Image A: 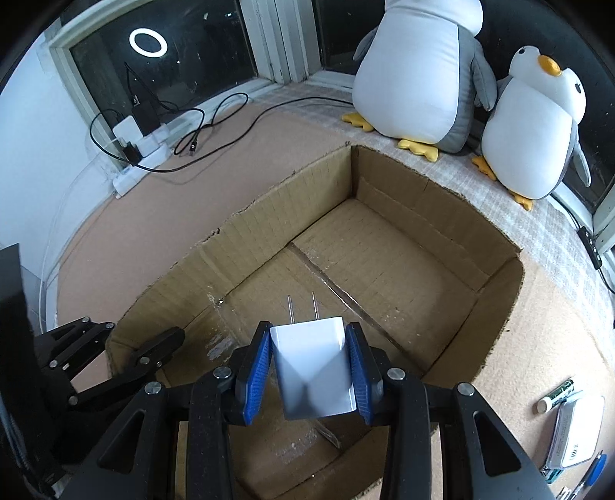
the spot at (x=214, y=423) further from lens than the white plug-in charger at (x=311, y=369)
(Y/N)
N
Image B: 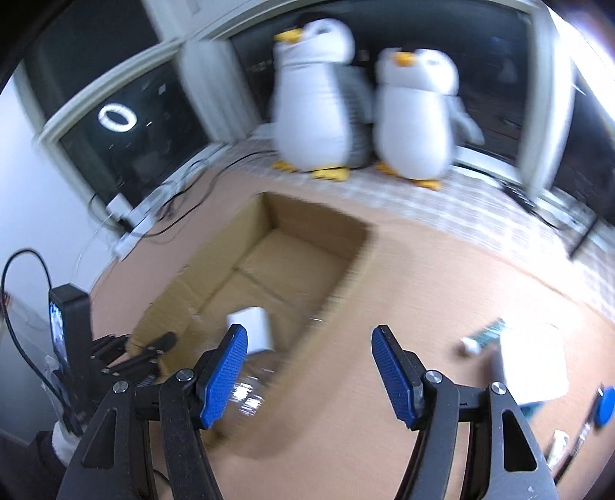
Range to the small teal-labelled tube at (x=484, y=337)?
17.0 centimeters
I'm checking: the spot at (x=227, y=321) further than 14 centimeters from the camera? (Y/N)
Y
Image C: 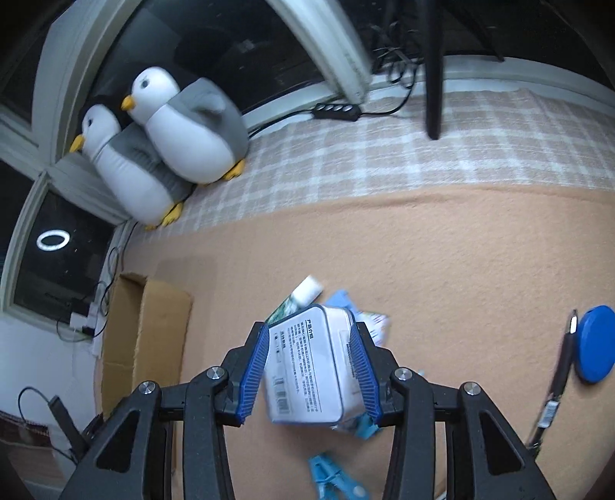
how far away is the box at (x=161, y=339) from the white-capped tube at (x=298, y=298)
16.8 centimeters
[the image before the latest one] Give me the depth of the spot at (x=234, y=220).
27.9 centimeters
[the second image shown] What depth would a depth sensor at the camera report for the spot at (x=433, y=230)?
26.8 centimeters
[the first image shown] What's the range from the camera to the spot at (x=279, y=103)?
38.4 centimeters
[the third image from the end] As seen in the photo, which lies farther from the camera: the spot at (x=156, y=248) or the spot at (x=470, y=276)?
The spot at (x=156, y=248)
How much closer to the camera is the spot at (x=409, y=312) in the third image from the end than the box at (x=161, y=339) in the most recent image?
4.7 centimeters
